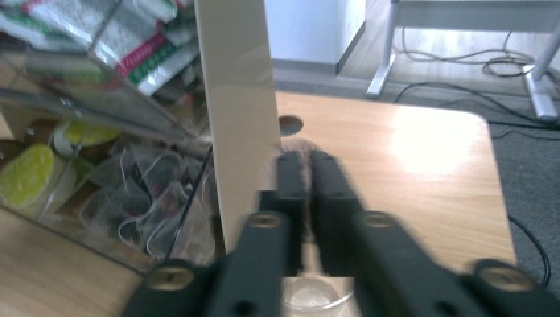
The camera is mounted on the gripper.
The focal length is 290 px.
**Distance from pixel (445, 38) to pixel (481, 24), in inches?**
About 23.6 in.

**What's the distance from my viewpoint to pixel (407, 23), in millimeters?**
About 1578 mm.

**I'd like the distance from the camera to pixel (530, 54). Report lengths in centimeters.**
About 177.3 cm.

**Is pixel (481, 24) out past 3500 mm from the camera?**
No.

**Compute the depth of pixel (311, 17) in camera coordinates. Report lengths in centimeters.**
About 169.9 cm.

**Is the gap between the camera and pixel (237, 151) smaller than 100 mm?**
No.

